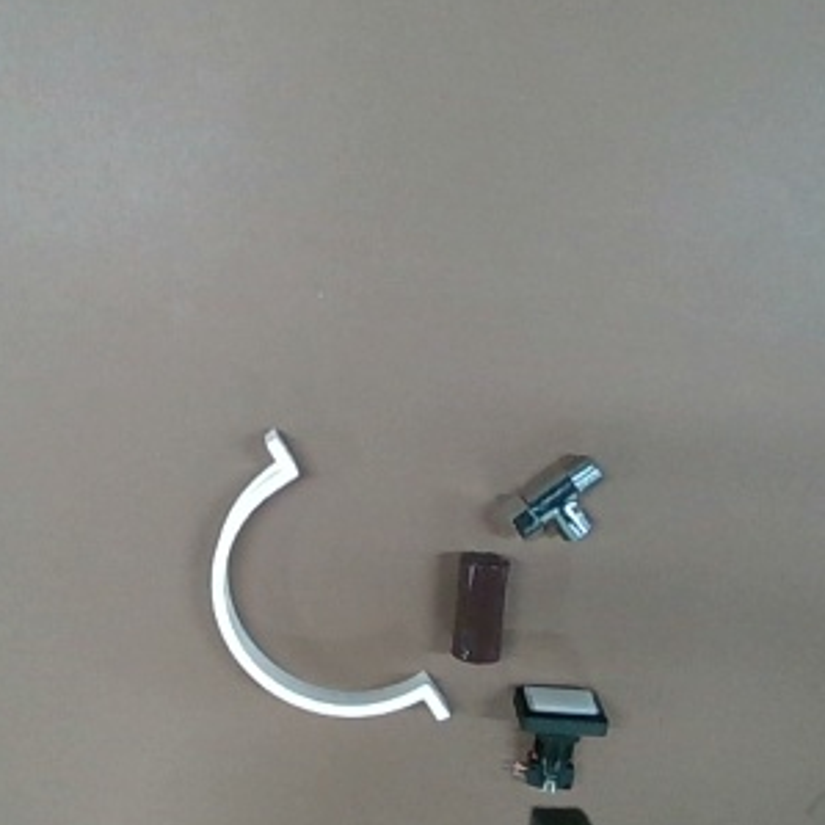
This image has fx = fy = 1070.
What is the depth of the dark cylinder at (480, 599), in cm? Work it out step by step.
Actual size ≈ 6.6 cm
Opposite edges: (476, 663), (484, 553)
Size in pixels = √((484 - 476)² + (663 - 553)²) = 110 px
Distance = focal length × actual size / size in pixels = 1070 × 6.6 / 110 = 64.2 cm
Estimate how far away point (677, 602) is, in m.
0.643
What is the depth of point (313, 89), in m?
0.595
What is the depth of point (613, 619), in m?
0.646
